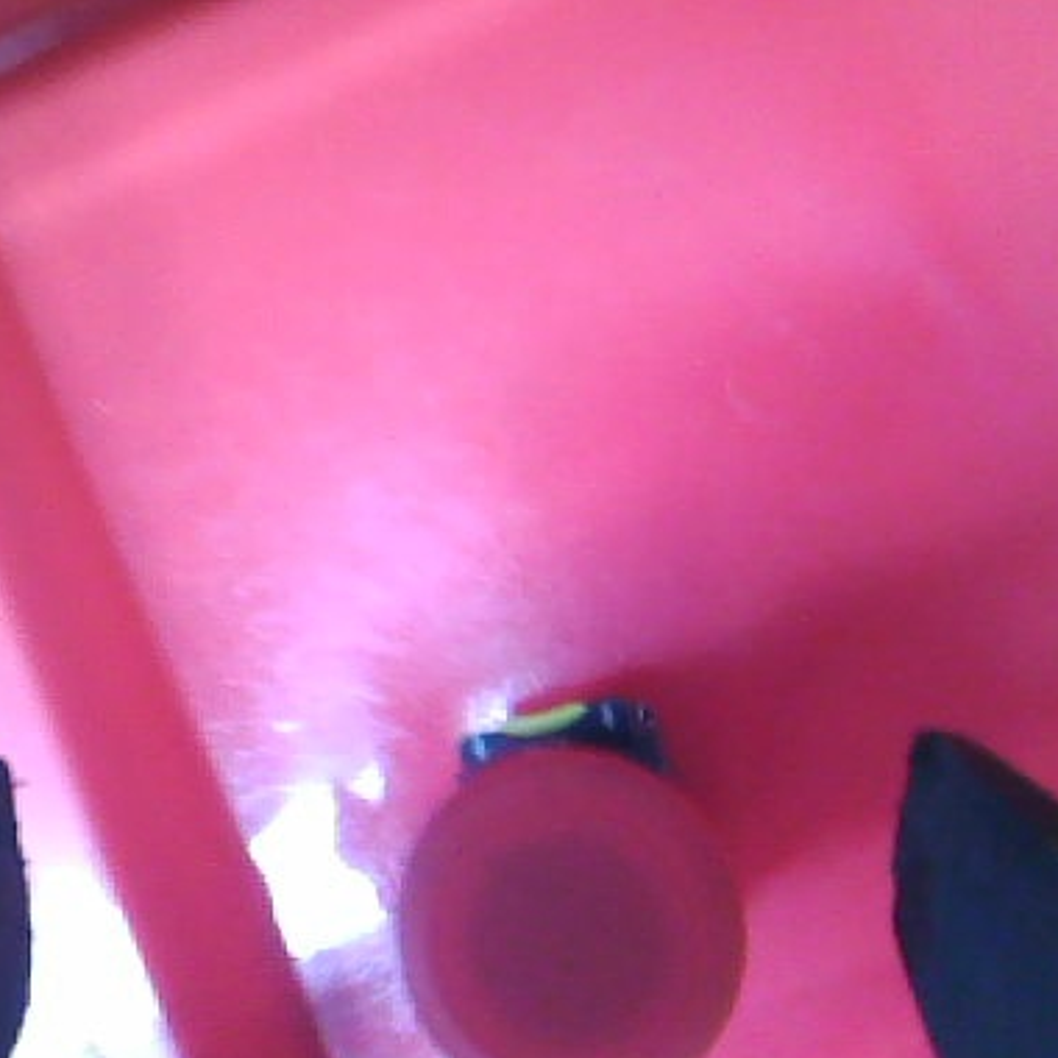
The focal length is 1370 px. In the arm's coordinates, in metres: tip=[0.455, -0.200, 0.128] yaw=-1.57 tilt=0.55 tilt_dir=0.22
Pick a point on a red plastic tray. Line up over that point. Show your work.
Red plastic tray: pixel (755, 288)
Spot straight below the gripper: (526, 824)
Offset right in the picture ~ 0.034 m
Offset up in the picture ~ 0.080 m
Picture right, in the arm's axes = (cos(yaw), sin(yaw)) = (cos(-1.57), sin(-1.57)) = (0.001, -1.000)
Picture up, in the arm's axes = (-sin(yaw), cos(yaw)) = (1.000, 0.001)
Move = offset right * picture right + offset up * picture up = 0.034 * (0.001, -1.000) + 0.080 * (1.000, 0.001) = (0.080, -0.034) m
New position = tip + move = (0.455, -0.200) + (0.080, -0.034) = (0.535, -0.234) m
Distance to move = sqrt(0.080**2 + (-0.034)**2) = 0.087 m
Lined up before moving (within 0.02 m)? 0.087 >= 0.02, so no
